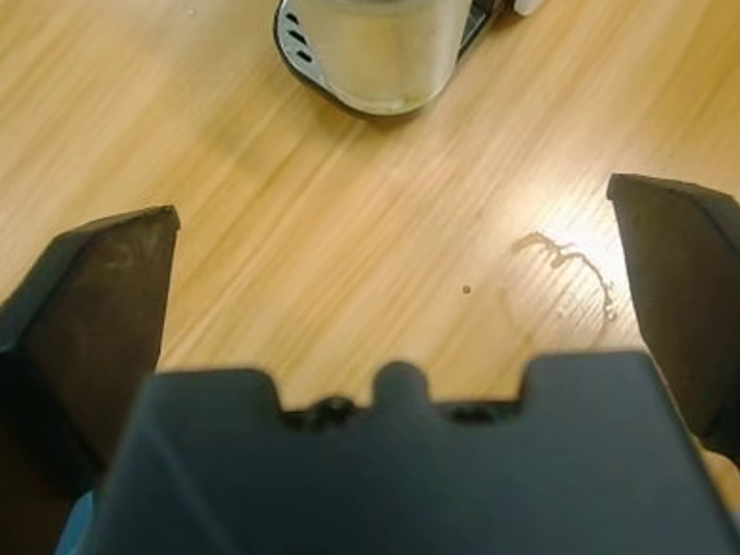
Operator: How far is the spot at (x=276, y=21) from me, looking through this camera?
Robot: about 0.25 metres
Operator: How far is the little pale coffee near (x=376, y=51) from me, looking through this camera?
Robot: about 0.20 metres
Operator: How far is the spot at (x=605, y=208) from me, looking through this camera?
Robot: about 0.26 metres
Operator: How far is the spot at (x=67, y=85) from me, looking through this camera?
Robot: about 0.28 metres
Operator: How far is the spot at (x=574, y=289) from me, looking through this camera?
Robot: about 0.26 metres
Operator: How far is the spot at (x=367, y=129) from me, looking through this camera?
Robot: about 0.27 metres
